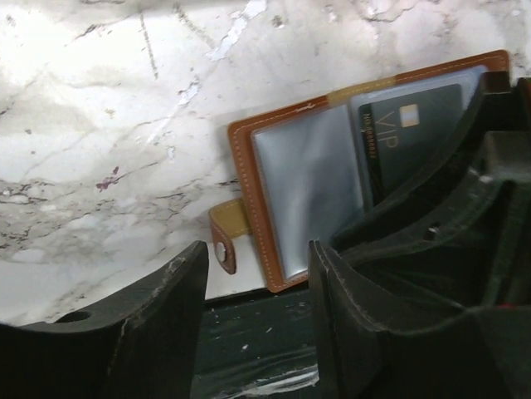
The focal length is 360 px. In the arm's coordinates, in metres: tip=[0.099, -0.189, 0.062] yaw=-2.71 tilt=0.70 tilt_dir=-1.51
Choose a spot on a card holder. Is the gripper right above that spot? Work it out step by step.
Card holder: at (299, 186)
Going straight down, the gripper lands at: (235, 217)
Error right in the picture ≈ 0.036 m
Error up in the picture ≈ 0.016 m
Picture right, in the arm's axes = (cos(yaw), sin(yaw)) = (cos(-2.71), sin(-2.71)) = (-0.908, -0.418)
Picture up, in the arm's axes = (-sin(yaw), cos(yaw)) = (0.418, -0.908)
Move = error right * picture right + error up * picture up = 0.036 * (-0.908, -0.418) + 0.016 * (0.418, -0.908) = (-0.026, -0.030) m
New position = tip + move = (0.099, -0.189) + (-0.026, -0.030) = (0.073, -0.219) m
Length of the move = sqrt((-0.026)^2 + (-0.030)^2) = 0.040 m
Lined up (within 0.02 m)? 0.040 >= 0.02, so no
